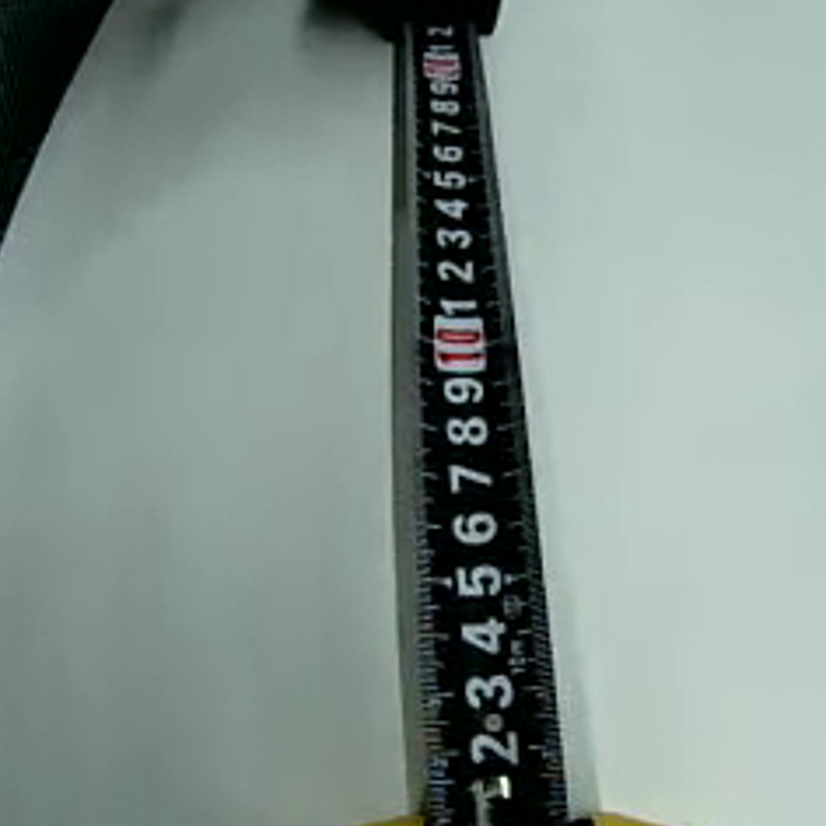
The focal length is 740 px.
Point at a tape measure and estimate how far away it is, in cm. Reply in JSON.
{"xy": [495, 803], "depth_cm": 10.7}
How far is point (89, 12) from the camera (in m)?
0.252
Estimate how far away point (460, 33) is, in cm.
20.1
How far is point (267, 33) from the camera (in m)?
0.204
